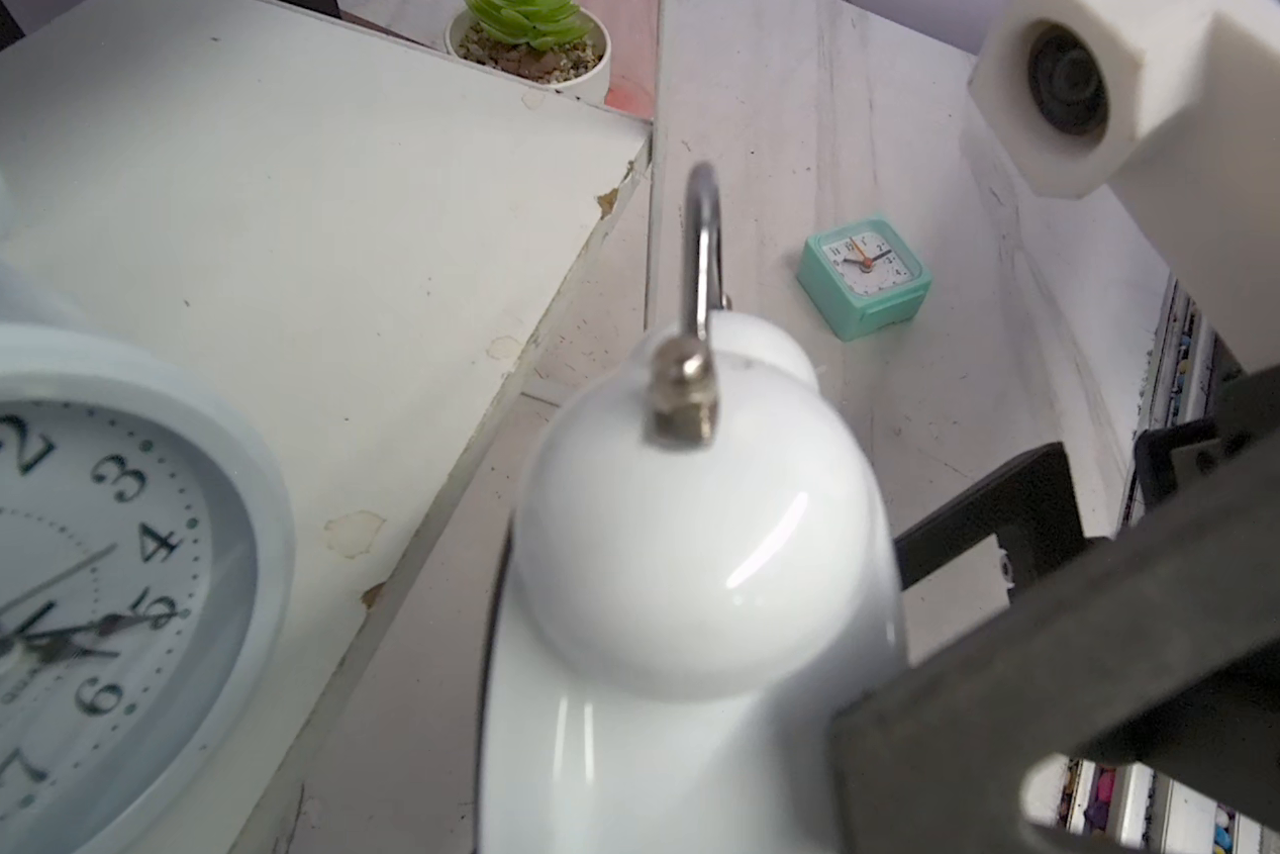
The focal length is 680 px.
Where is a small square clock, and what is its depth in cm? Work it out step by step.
Location: (864, 274)
Endpoints: (832, 230), (894, 321)
Apparent span = √((894 − 832)² + (321 − 230)²) = 110 px
Actual span ≈ 6.7 cm
Distance from the camera = focal length × actual span ÷ apparent span = 680 × 6.7 ÷ 110 = 41.4 cm
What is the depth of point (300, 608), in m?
0.14
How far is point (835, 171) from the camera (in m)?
0.51
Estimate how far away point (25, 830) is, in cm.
10.0
